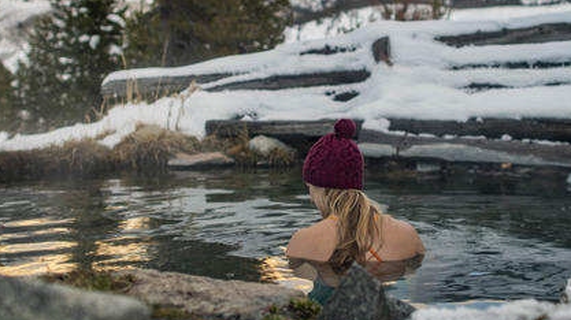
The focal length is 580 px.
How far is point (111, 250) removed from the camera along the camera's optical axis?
4346mm

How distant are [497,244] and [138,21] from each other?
17.8 m

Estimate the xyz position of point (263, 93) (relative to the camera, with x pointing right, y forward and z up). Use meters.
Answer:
(-0.42, 11.59, 1.33)

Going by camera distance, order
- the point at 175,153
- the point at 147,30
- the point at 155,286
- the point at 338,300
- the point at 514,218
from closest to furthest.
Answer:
the point at 338,300 → the point at 155,286 → the point at 514,218 → the point at 175,153 → the point at 147,30

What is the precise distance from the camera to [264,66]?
12150mm

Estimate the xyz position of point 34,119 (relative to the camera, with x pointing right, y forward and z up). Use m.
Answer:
(-14.13, 33.99, 2.32)

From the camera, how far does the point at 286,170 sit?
941 cm

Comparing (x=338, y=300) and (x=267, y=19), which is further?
(x=267, y=19)

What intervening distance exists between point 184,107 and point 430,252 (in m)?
8.40

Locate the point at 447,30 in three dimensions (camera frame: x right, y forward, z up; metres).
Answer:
(2.94, 10.23, 2.35)

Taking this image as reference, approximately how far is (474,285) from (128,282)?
1977 mm

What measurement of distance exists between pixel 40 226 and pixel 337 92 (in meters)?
6.81

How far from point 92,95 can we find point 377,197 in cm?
1821

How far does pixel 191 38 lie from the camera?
1899cm

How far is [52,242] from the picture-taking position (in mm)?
4595

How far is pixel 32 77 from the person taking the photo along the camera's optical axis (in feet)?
113

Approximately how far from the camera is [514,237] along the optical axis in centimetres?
455

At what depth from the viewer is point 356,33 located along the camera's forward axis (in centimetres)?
1112

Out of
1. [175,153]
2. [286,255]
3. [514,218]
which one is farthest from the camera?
[175,153]

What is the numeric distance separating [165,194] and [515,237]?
411 cm

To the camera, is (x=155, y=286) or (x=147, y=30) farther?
(x=147, y=30)

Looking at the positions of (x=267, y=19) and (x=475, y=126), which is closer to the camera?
(x=475, y=126)

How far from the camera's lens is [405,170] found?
8.88 metres
